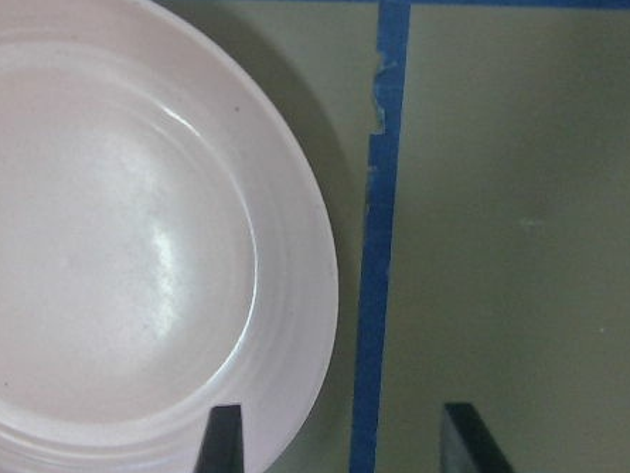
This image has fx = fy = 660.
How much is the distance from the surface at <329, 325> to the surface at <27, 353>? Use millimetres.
120 millimetres
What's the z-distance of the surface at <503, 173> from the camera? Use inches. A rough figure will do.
9 inches
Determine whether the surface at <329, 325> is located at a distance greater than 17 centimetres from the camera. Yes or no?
yes
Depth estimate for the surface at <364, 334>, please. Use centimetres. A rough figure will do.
24 centimetres
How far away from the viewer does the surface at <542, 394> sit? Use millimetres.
243 millimetres
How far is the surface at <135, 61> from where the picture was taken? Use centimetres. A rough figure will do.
21 centimetres
